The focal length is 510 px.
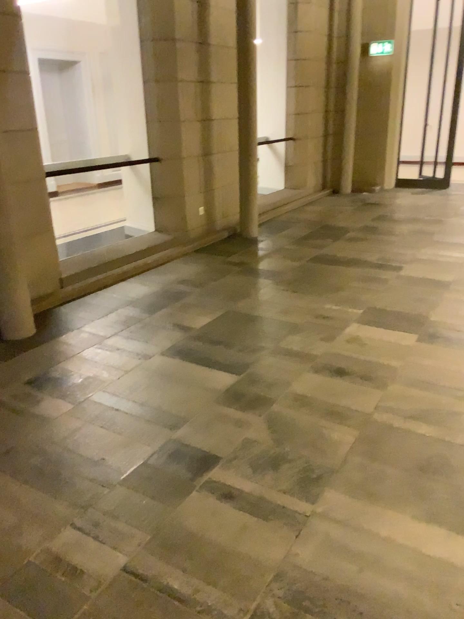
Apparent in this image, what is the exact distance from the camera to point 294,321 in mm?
3674

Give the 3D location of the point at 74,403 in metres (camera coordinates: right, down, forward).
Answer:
(-0.82, 0.53, 2.69)

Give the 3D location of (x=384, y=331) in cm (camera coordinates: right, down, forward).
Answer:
(104, 19, 347)

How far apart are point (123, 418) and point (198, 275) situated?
2319mm

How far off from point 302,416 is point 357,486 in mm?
546

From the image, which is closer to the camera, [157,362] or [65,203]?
[157,362]

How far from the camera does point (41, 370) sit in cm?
305

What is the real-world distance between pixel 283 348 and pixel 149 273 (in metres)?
1.95

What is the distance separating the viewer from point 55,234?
471cm

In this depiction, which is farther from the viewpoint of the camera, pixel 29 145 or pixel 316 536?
pixel 29 145

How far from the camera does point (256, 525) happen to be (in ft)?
6.18

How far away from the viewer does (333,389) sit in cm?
280

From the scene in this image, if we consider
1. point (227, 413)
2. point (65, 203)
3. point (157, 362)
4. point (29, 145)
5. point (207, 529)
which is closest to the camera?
point (207, 529)

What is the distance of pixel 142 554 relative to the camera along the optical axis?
176 cm

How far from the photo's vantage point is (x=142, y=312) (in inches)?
153

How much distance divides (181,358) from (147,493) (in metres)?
1.20

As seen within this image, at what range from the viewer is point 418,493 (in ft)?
6.61

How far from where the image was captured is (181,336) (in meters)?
3.48

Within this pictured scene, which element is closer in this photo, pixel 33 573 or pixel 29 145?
pixel 33 573

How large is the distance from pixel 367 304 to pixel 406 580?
8.15 ft

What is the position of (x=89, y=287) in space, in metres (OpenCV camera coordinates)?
(-1.21, -0.13, 4.37)

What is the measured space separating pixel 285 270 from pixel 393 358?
1848mm

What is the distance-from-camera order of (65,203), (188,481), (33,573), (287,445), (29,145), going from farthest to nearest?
(65,203) > (29,145) > (287,445) > (188,481) > (33,573)
